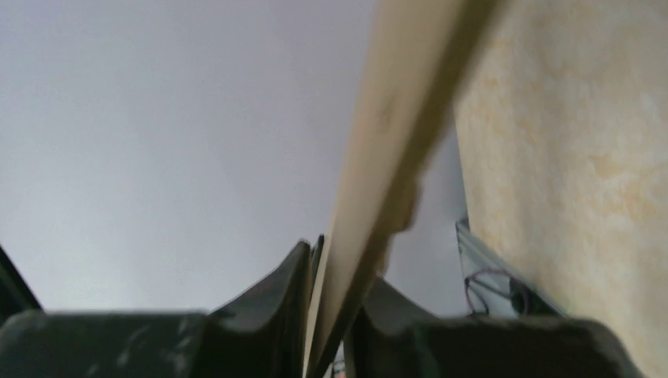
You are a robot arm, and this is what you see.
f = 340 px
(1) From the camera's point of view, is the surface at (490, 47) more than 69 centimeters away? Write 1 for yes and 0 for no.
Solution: 0
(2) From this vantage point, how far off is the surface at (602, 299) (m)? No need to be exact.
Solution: Looks like 0.41 meters.
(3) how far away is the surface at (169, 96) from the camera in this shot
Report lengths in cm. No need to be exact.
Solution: Maybe 62 centimeters.
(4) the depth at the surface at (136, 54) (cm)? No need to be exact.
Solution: Estimated at 59 centimeters.
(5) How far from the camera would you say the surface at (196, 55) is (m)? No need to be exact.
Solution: 0.61 meters or so.
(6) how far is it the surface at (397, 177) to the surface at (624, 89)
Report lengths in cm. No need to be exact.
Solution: About 36 centimeters.
